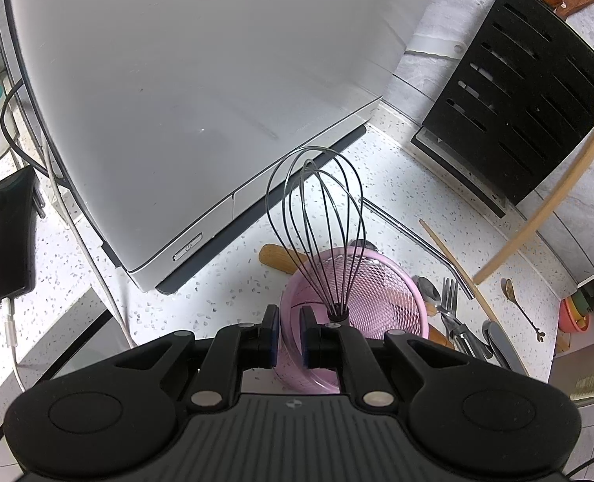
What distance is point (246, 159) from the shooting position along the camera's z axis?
19.5 cm

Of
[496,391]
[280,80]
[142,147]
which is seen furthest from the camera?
[280,80]

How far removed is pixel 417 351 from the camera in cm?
8.0

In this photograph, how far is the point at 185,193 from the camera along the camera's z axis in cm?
16.2

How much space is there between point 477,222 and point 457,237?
63mm

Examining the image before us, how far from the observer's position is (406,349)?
0.264 ft

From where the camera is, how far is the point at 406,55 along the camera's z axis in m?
0.310

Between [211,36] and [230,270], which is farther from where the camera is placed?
[230,270]

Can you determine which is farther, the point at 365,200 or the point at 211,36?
the point at 365,200

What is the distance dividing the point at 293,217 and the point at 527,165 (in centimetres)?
27.9

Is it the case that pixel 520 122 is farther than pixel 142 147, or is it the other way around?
pixel 520 122

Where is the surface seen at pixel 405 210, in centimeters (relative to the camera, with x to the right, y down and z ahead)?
(13.0, -3.7, 33.5)

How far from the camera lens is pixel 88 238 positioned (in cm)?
22.9

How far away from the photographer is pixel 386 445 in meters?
0.042

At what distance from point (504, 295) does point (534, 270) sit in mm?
113

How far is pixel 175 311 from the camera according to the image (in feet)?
0.725

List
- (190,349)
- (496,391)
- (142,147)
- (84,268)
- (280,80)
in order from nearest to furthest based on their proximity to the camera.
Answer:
(496,391)
(190,349)
(142,147)
(280,80)
(84,268)

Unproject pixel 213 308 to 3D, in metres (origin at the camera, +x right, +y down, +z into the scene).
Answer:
(-0.069, 0.055, 0.230)

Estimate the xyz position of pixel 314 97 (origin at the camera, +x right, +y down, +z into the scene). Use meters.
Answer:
(0.014, -0.112, 0.208)

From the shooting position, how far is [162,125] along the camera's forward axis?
10.9cm

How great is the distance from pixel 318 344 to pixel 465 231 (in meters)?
0.330

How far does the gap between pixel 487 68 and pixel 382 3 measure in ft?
0.469

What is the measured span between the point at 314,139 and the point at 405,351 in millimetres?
230
